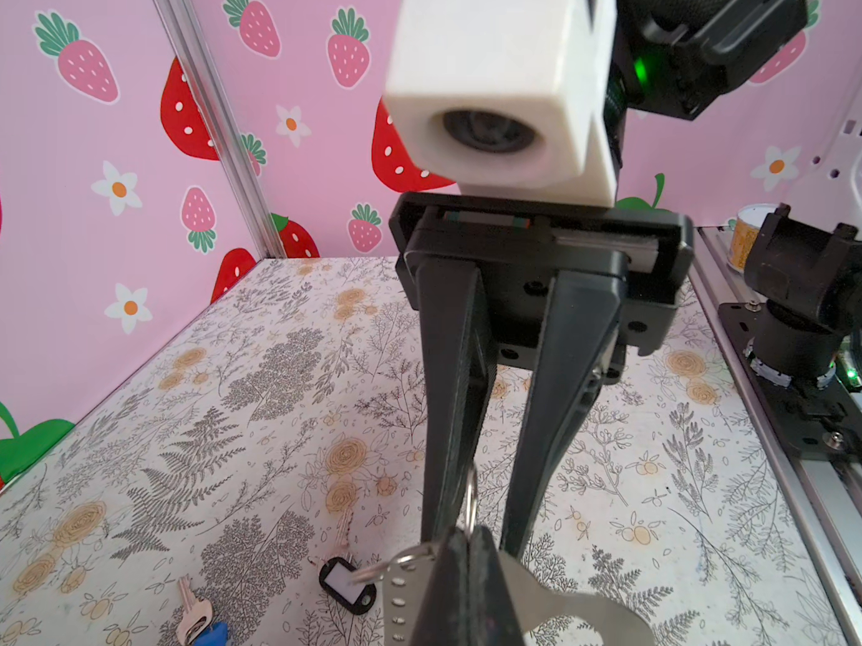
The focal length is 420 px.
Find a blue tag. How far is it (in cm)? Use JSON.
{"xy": [218, 638], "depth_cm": 28.5}
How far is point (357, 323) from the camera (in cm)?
57.5
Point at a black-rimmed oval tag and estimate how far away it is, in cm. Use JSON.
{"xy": [355, 597], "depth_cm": 30.0}
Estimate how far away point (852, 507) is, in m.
0.311
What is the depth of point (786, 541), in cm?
29.8
